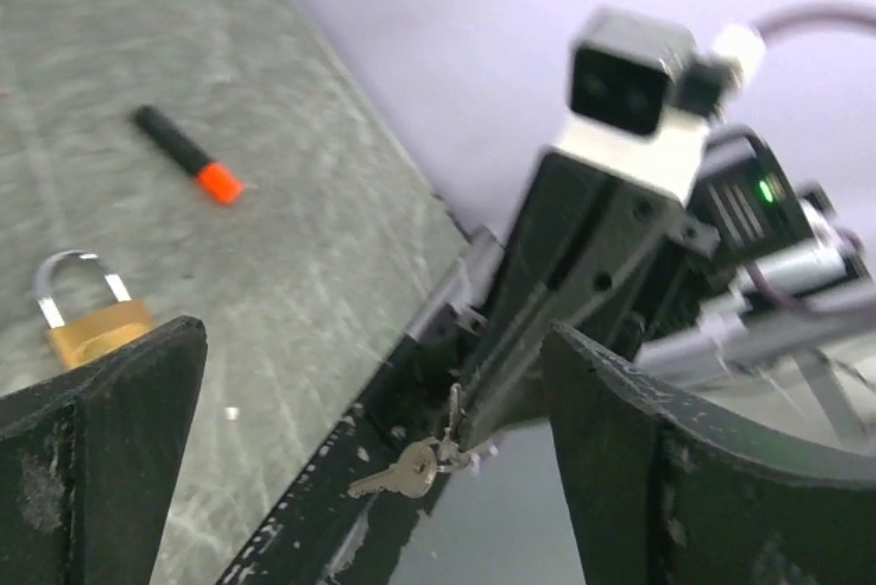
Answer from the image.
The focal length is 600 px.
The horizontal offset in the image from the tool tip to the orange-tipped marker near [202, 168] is 0.163 meters to the left.
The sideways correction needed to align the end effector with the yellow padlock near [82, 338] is 0.197 meters to the left.
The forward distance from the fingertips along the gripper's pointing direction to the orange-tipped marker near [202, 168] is 0.305 meters.
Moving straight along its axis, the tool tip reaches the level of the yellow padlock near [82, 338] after 0.122 meters.
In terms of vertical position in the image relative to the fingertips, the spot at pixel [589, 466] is further down.
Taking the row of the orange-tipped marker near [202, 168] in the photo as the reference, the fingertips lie below it.
